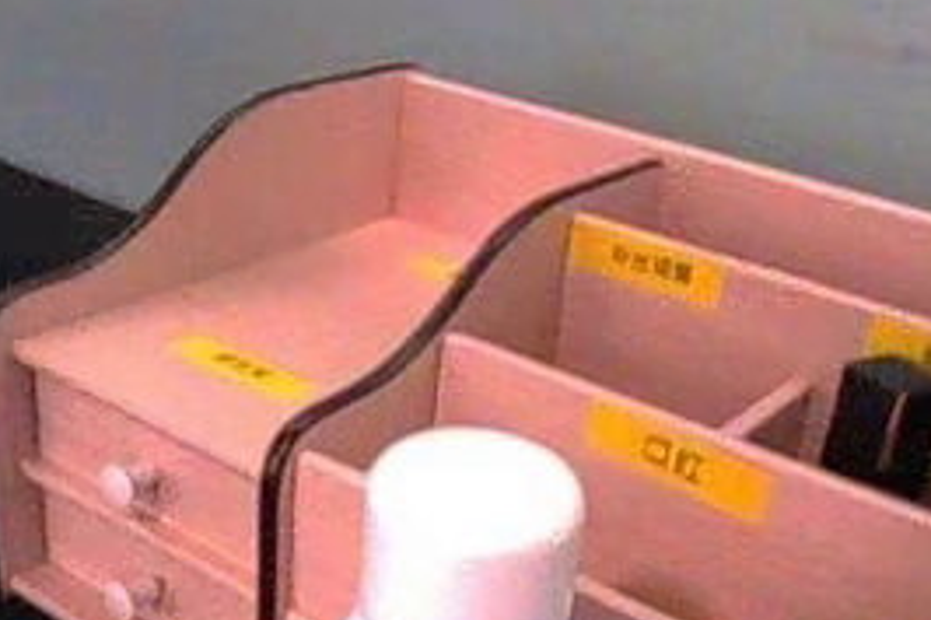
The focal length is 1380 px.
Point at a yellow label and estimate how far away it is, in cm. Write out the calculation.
Location: (659, 450)
Opposite edges: (590, 417), (768, 501)
Apparent size = √((768 − 590)² + (501 − 417)²) = 197 px
Real size ≈ 4.9 cm
Distance = focal length × real size ÷ apparent size = 1380 × 4.9 ÷ 197 = 34.3 cm
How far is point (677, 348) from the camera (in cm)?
39.5
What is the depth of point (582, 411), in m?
0.348
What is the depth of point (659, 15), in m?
0.515
